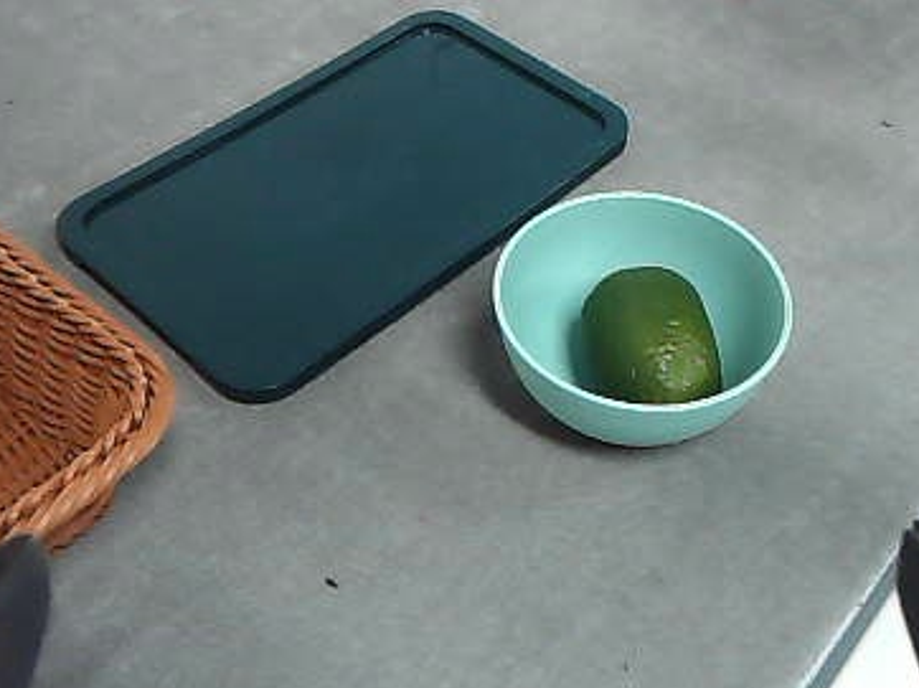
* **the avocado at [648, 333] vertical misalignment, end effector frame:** 11.0cm down
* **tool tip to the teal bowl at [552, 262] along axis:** 37.0cm
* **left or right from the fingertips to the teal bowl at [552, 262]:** right
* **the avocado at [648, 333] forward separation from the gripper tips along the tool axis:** 31.9cm
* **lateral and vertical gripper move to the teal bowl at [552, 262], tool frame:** 3.1cm right, 9.7cm down
